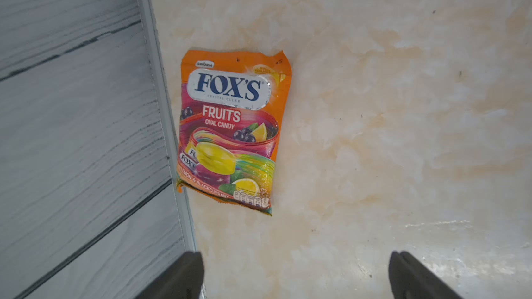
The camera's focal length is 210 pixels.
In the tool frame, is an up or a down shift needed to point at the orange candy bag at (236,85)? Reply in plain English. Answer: It's up in the gripper's frame.
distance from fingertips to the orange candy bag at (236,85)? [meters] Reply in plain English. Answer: My estimate: 0.169 metres.
